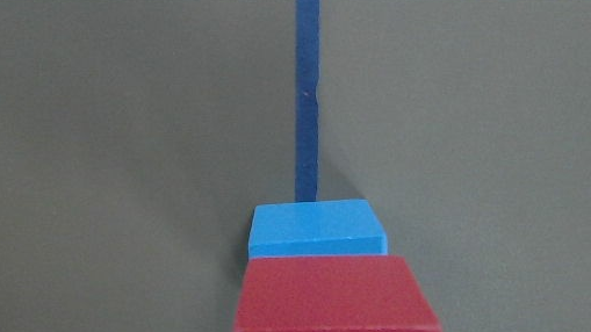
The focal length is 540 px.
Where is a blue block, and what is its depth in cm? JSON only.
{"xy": [318, 231], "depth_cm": 20.0}
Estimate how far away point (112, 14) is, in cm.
22.6
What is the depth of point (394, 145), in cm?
23.5
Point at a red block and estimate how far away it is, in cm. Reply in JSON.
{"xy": [334, 322], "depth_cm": 13.4}
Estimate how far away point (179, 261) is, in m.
0.239
